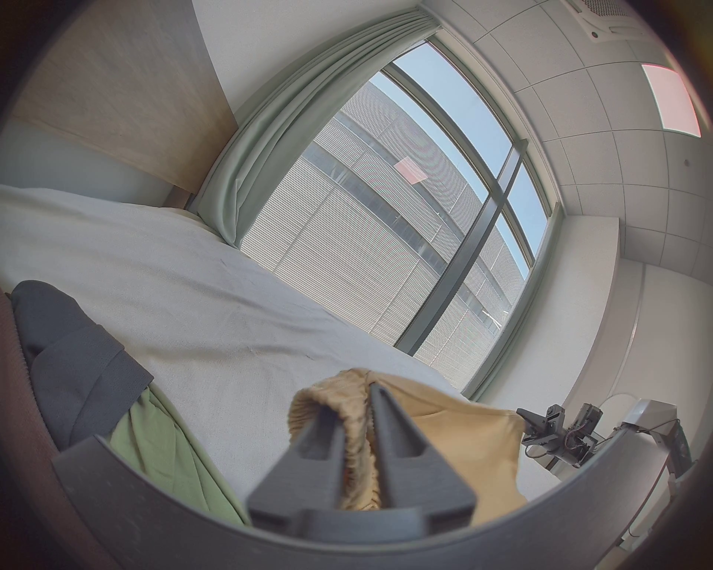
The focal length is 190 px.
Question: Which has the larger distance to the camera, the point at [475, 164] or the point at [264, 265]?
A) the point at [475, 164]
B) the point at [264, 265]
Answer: A

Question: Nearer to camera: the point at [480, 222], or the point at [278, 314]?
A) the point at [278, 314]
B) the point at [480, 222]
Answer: A

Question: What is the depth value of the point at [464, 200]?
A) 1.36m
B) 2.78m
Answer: A

